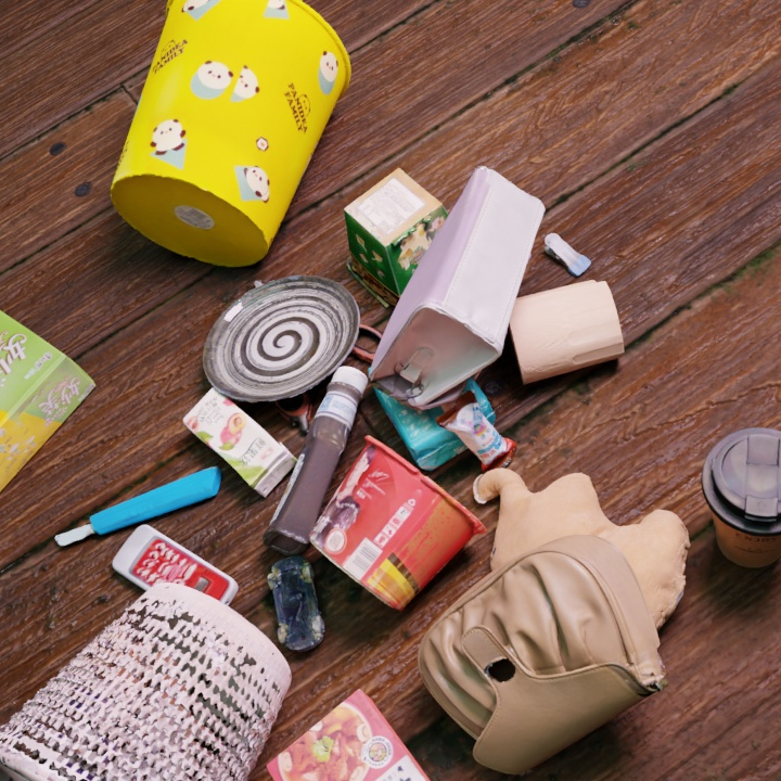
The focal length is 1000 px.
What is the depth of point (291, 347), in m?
1.06
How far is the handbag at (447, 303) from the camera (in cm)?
94.6
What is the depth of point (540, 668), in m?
0.74
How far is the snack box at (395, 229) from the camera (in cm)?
108.6
